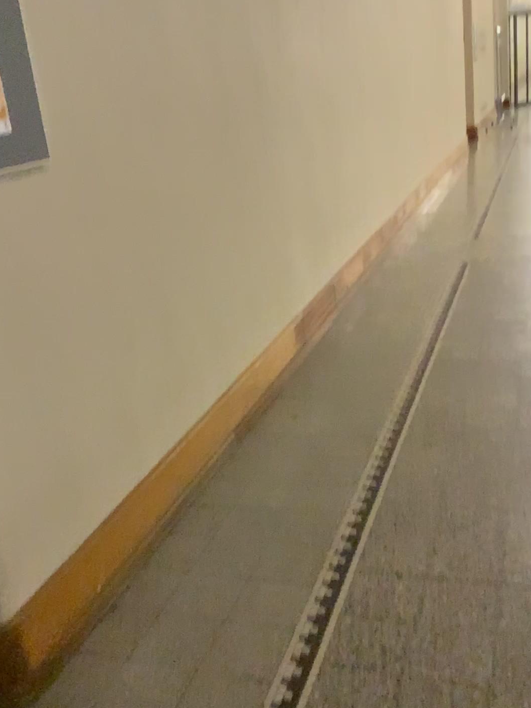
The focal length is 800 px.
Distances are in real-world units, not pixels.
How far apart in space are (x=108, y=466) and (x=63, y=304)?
1.74 feet

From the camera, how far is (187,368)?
2.96 meters

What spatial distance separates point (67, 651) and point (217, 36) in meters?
2.37

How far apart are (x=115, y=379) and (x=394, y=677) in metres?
1.15

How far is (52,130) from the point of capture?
2.10 m

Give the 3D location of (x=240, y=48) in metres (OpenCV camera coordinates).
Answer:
(-0.11, -1.31, 3.46)

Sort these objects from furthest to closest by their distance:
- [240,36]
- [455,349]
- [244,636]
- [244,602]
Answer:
[455,349] → [240,36] → [244,602] → [244,636]

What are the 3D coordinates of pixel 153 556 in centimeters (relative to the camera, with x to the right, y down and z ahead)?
(-36, 66, 255)

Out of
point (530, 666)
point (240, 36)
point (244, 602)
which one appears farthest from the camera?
point (240, 36)

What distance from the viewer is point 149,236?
2655mm

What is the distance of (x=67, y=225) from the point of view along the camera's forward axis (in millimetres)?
2161

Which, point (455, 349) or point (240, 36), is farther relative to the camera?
point (455, 349)

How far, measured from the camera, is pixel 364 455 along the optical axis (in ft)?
10.2

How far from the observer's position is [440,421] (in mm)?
3359

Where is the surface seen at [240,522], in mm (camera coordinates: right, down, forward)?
(-86, 581, 2725)

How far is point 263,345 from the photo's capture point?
12.3 ft

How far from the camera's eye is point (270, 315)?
387cm

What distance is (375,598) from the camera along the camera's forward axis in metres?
2.24

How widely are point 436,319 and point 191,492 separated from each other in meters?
2.30

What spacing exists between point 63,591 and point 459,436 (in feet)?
5.72

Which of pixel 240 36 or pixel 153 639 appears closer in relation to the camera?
pixel 153 639

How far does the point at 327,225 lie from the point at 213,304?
190 cm

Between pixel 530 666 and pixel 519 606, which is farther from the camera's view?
pixel 519 606
